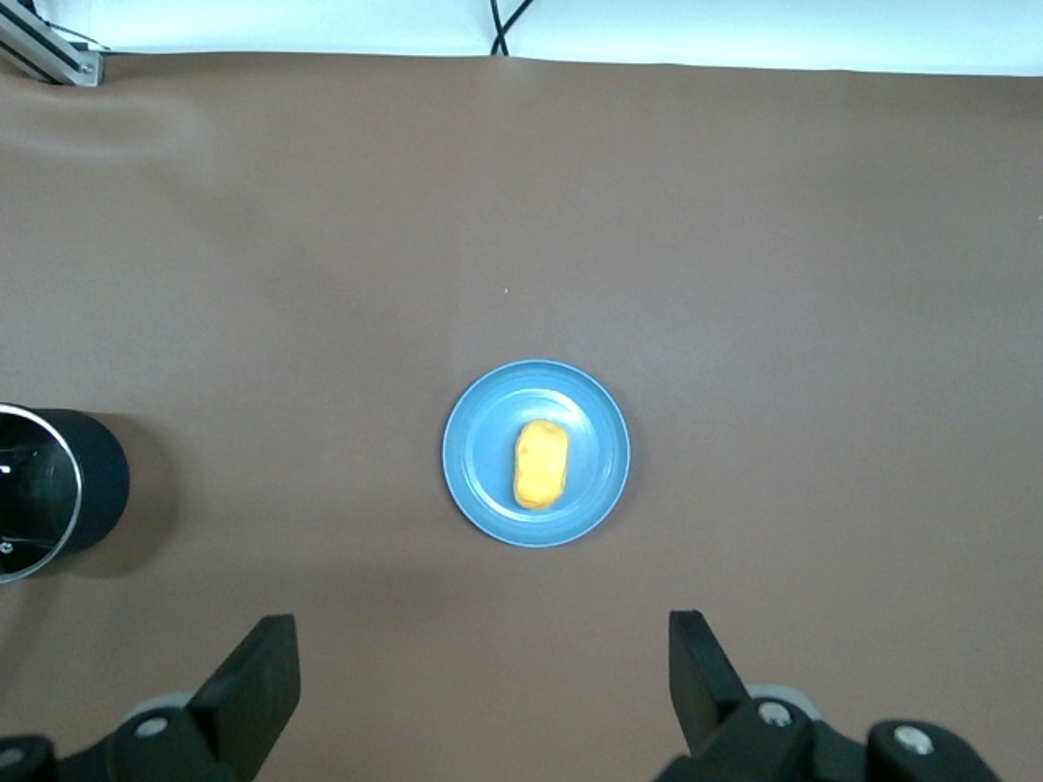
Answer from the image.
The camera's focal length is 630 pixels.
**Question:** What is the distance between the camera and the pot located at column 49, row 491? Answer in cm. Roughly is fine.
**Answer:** 68 centimetres

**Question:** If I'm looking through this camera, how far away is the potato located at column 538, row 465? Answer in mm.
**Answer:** 635 millimetres

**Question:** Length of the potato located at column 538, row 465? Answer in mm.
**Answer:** 91 millimetres

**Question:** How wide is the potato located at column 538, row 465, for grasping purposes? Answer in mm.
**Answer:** 51 millimetres

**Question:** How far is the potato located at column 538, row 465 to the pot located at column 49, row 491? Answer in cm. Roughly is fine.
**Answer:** 53 centimetres

